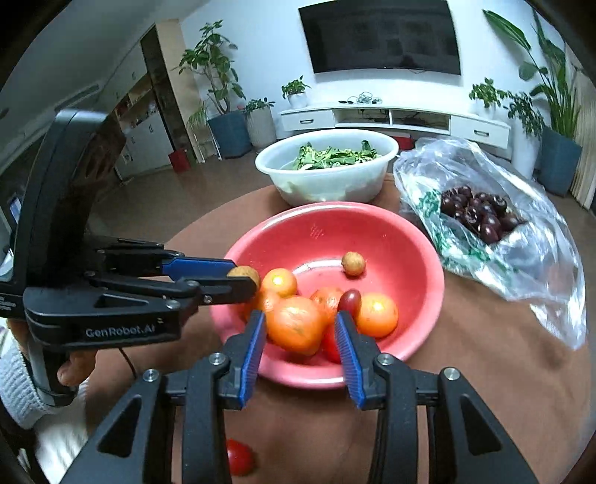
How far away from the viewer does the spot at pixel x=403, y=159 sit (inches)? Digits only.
9.8
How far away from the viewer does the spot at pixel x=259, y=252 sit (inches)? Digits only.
9.2
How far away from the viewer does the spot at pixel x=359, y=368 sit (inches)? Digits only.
2.9
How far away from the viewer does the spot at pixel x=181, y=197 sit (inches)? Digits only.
75.4
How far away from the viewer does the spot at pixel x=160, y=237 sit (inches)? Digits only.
57.1
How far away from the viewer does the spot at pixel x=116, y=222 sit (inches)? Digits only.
80.4
